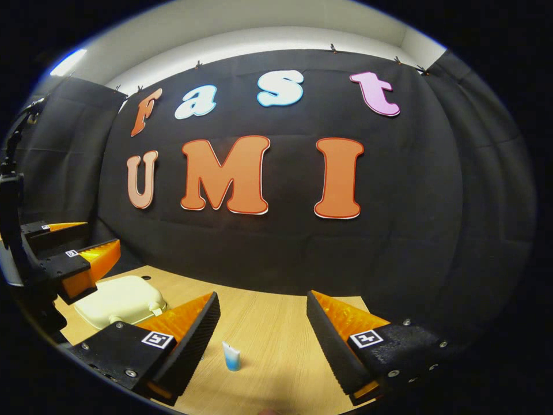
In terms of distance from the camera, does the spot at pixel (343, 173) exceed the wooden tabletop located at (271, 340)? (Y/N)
Y
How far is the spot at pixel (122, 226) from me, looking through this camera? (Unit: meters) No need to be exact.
0.75 meters or so.
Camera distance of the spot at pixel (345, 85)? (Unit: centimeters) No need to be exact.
Approximately 52 centimeters.
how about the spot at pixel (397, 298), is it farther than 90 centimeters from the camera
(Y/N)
N
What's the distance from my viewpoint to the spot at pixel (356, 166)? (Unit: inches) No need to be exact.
I'd estimate 22 inches.
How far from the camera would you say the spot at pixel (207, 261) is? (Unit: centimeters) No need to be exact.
About 70 centimeters.
